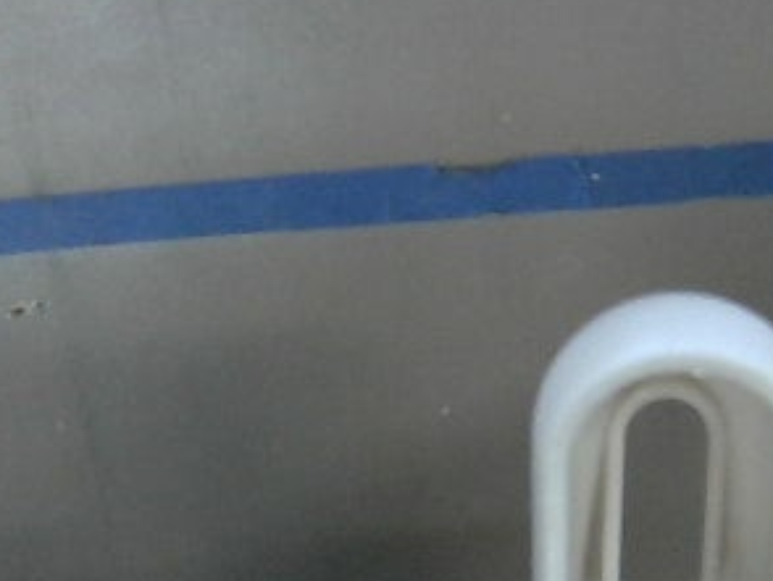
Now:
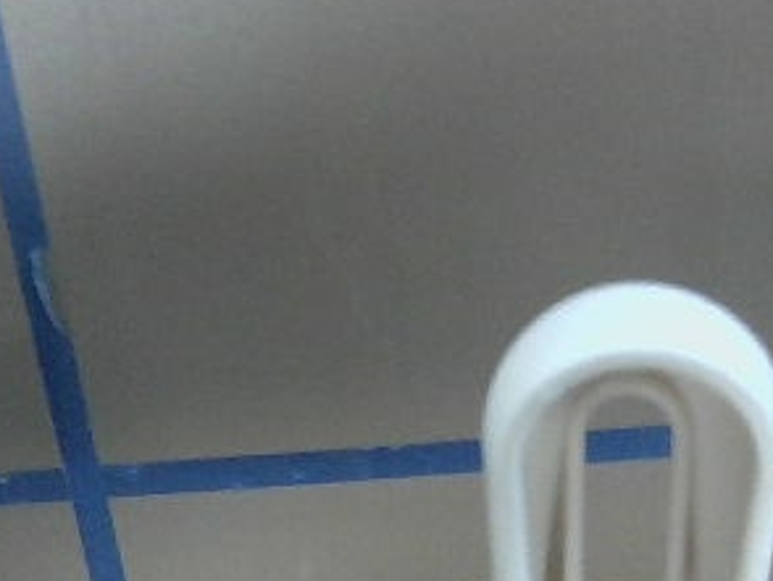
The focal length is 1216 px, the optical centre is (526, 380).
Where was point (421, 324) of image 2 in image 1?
out of view
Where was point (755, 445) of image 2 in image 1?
moved
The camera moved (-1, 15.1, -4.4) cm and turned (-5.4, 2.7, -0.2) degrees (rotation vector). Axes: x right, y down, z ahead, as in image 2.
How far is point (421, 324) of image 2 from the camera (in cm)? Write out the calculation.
In image 1: out of view, so can't triangulate
Depth by eye: about 31.7 cm
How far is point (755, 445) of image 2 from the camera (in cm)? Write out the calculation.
In image 1: it moved, so can't triangulate
Depth by eye: about 13.3 cm
